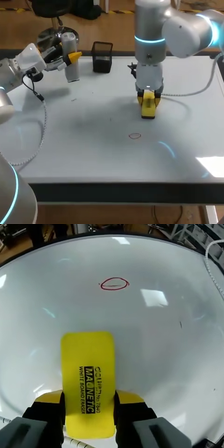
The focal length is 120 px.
the eraser located at x=88, y=380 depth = 8.8 centimeters
depth at the point at x=152, y=272 = 17.2 centimeters
the point at x=155, y=275 vs the point at x=158, y=319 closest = the point at x=158, y=319
point-to-point distance the point at x=103, y=275–the eraser located at x=88, y=380 = 14.5 centimeters
point-to-point distance the point at x=101, y=408–the point at x=158, y=319 = 12.6 centimeters
